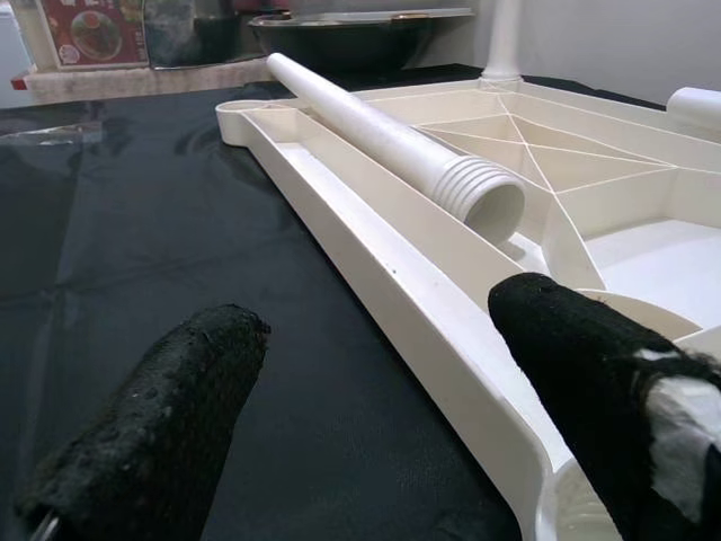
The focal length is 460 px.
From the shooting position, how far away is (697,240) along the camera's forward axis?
26.7 cm

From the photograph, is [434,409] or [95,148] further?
[95,148]

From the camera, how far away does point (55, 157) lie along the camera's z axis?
0.458m

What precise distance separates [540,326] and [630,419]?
23 mm

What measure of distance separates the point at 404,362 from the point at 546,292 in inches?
4.78

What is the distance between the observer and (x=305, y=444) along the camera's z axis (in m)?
0.170

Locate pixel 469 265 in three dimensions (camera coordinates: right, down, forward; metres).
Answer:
(0.048, -0.005, 0.208)

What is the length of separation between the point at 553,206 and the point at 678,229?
0.323ft

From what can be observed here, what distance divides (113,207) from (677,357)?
37.8cm

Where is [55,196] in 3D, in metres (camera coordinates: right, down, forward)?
(-0.252, -0.066, 0.372)

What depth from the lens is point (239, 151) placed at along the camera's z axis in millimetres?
453

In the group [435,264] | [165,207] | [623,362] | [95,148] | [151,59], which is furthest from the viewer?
[151,59]

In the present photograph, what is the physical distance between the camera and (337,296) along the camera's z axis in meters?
0.245

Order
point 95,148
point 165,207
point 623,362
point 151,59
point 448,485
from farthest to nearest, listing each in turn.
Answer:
point 151,59
point 95,148
point 165,207
point 448,485
point 623,362

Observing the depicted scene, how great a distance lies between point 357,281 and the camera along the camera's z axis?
0.735 feet

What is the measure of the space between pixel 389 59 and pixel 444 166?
67.5 cm

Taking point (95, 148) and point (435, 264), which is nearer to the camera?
point (435, 264)

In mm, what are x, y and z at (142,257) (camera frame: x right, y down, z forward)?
(-139, -12, 287)

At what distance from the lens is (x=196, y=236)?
308 mm

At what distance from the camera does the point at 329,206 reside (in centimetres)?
23.9

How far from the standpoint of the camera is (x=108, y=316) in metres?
0.238

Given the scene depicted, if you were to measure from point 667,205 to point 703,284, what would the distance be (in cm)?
7.9
